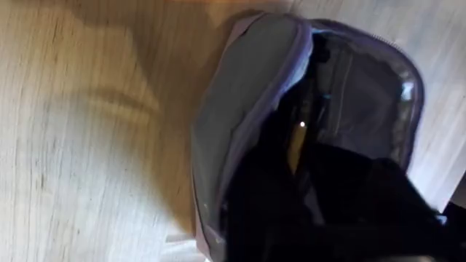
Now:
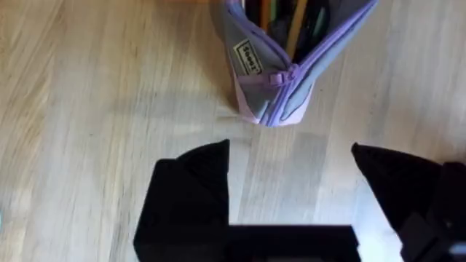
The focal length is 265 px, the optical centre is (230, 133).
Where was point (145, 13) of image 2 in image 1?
[57, 121]
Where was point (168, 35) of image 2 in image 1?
[98, 152]
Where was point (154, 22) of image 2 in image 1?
[74, 133]
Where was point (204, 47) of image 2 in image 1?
[153, 165]
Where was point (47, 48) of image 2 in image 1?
out of view
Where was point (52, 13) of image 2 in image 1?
out of view
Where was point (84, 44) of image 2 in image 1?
out of view
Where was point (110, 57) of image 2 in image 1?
out of view
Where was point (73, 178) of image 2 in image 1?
out of view
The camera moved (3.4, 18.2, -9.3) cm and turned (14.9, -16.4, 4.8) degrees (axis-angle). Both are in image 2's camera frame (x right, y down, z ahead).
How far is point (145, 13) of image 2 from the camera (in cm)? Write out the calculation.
Match in image 1: (57, 121)
Lens distortion: small
With the camera's turn undone = (57, 121) rotated by (-14.9, 16.4, -4.8) degrees = (150, 198)
Disparity in y = 198 - 13 = 185 px
Pixels from centre = 198 - 133 = 65 px
Depth = (focal length * move down - pixels from centre * move ahead) / disparity = (265 * 18.2 - 65 * (-9.3)) / 185 = (4823 - (-604.5)) / 185 = 5427.5 / 185 = 29.3 cm
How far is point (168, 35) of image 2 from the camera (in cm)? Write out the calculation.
Match in image 1: (98, 152)
Lens distortion: small
With the camera's turn undone = (98, 152) rotated by (-14.9, 16.4, -4.8) degrees = (183, 227)
Disparity in y = 227 - 35 = 192 px
Pixels from centre = 227 - 133 = 94 px
Depth = (focal length * move down - pixels from centre * move ahead) / disparity = (265 * 18.2 - 94 * (-9.3)) / 192 = (4823 - (-874.2)) / 192 = 5697.2 / 192 = 29.7 cm
